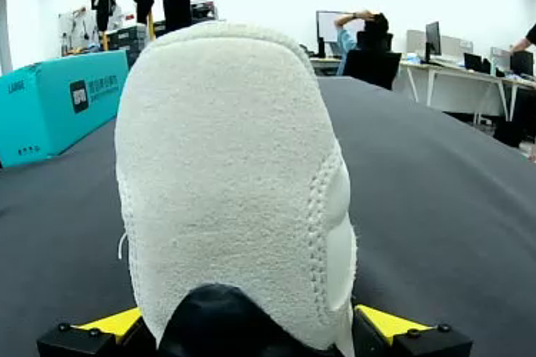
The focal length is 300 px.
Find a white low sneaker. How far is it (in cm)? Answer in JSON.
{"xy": [230, 192], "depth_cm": 6.7}
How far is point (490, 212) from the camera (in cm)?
19.0
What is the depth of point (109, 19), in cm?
223.4
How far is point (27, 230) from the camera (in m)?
0.213
